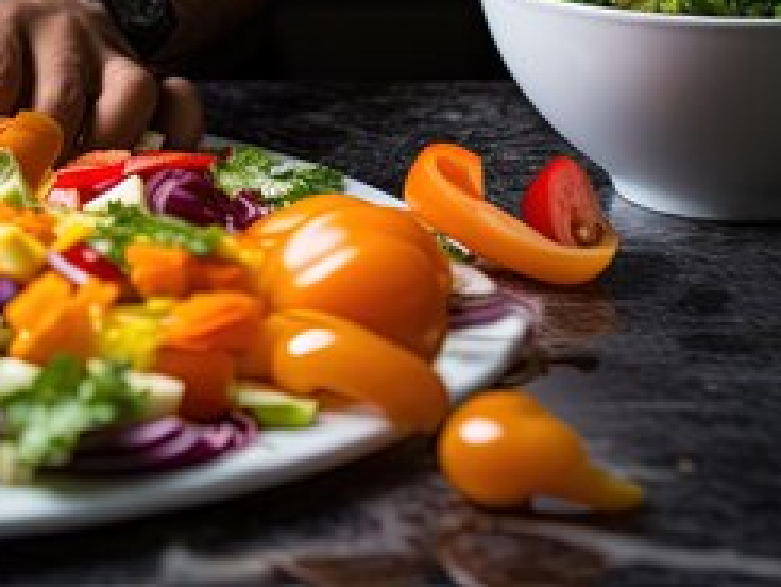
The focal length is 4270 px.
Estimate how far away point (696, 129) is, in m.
1.39
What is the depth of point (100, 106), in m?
1.47
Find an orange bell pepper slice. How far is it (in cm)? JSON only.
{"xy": [489, 224], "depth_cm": 135.3}
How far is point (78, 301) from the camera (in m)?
1.21
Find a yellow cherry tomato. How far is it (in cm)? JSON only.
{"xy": [524, 457], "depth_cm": 116.2}
